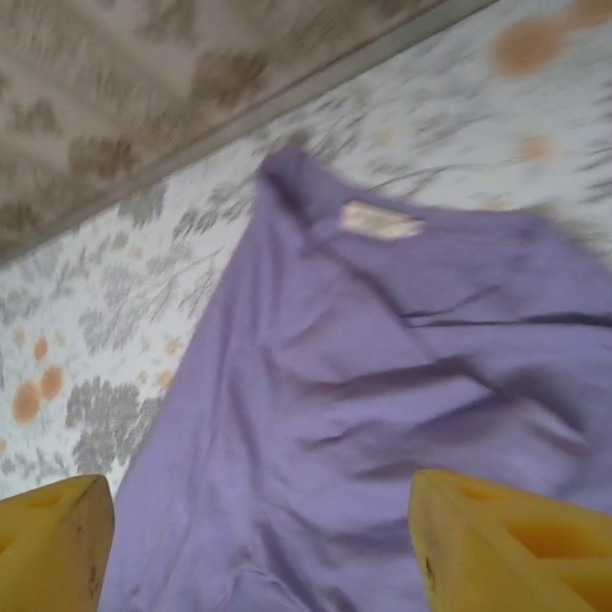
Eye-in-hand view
The gripper's remaining advance to be level with the small white sewn-in tag is 25.9 centimetres.
The remaining forward travel before the fingers are even with the lilac cloth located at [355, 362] is 20.8 centimetres.
In the left-right direction, the small white sewn-in tag is displaced from the claw by 7.6 centimetres right.
Lining my fingers up with the lilac cloth takes a sideways move of 6.5 centimetres right.
